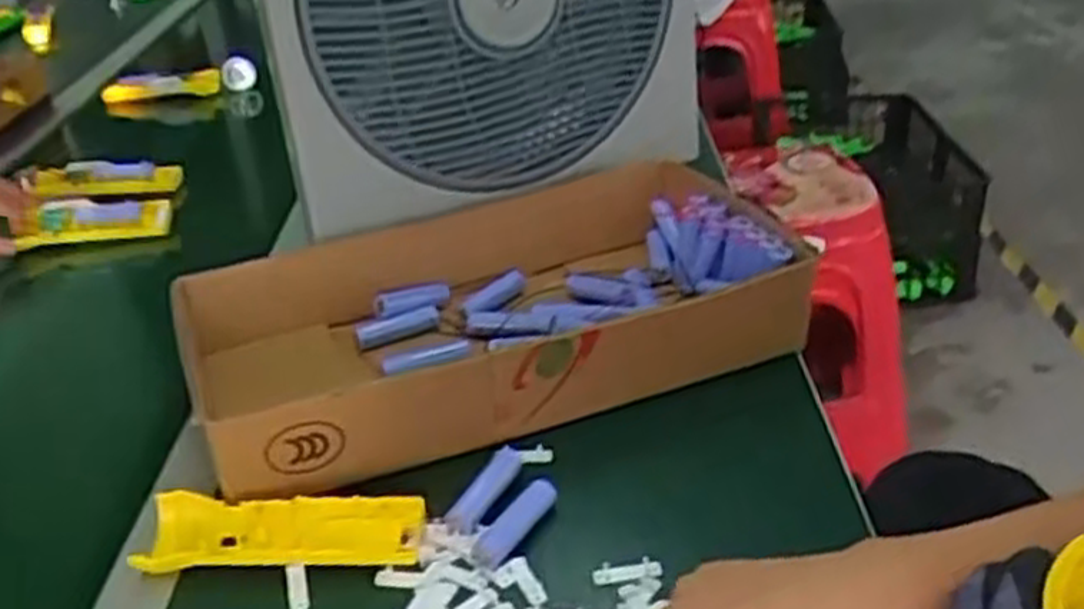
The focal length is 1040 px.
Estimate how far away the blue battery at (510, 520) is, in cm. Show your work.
Edge pixels: (477, 561), (554, 485)
Real span ≈ 6.3 cm
Span in pixels = √((554 − 477)² + (561 − 485)²) = 108 px
Depth = focal length × real span ÷ span in pixels = 1040 × 6.3 ÷ 108 = 60.7 cm
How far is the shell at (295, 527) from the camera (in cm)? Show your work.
Edge pixels: (130, 555), (420, 553)
Real span ≈ 17.1 cm
Span in pixels = √((420 − 130)² + (555 − 553)²) = 290 px
Depth = focal length × real span ÷ span in pixels = 1040 × 17.1 ÷ 290 = 61.3 cm
